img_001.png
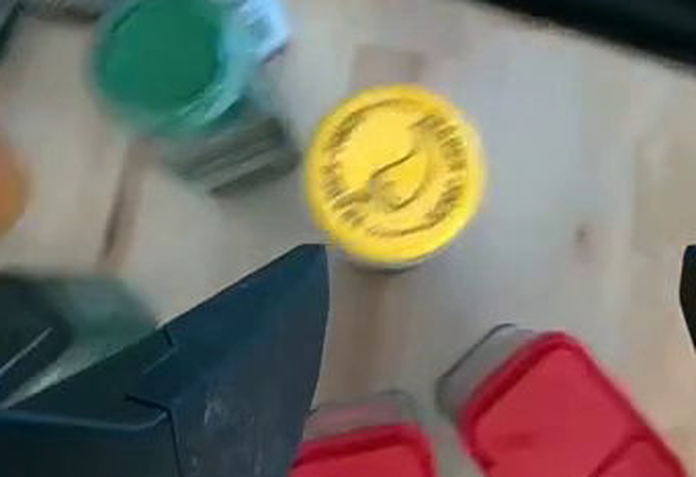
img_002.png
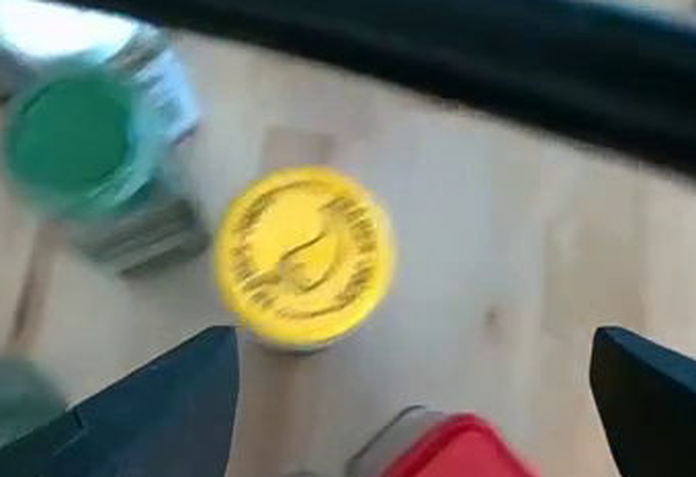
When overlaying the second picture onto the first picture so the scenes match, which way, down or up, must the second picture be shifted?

Up

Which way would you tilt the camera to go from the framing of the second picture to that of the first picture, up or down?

Down

